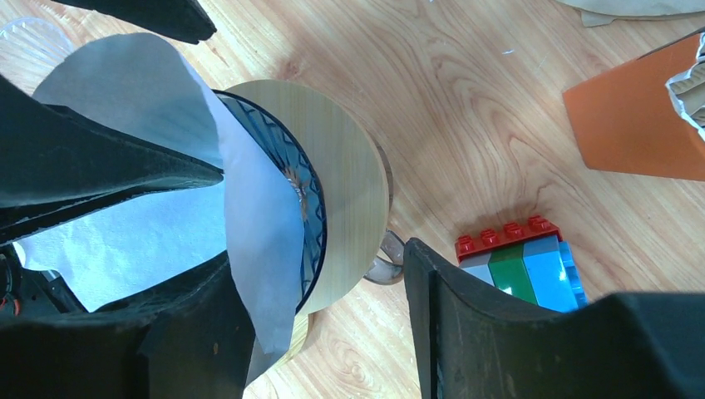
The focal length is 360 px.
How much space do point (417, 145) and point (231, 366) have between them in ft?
0.657

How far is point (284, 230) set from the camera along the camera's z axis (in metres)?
0.113

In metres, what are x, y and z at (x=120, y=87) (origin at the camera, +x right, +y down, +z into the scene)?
(-0.066, -0.032, 0.102)

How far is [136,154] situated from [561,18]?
26.0cm

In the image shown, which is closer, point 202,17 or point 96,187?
point 96,187

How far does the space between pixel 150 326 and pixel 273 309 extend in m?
0.045

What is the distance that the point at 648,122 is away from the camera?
0.478 feet

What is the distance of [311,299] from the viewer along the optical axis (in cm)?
17.8

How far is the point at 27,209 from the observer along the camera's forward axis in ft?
0.309

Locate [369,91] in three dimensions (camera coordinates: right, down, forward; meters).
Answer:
(0.015, -0.079, 0.266)

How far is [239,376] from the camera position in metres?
0.111

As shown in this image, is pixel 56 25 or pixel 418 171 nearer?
pixel 418 171

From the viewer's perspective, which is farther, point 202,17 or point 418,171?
point 418,171

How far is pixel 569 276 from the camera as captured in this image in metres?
0.199

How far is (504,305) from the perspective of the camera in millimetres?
73

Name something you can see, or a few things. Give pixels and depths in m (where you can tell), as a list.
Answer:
- dripper (30, 51): 0.332 m
- thin white paper coffee filter (142, 91)

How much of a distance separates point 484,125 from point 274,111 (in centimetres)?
15.3

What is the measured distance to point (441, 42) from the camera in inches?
9.83
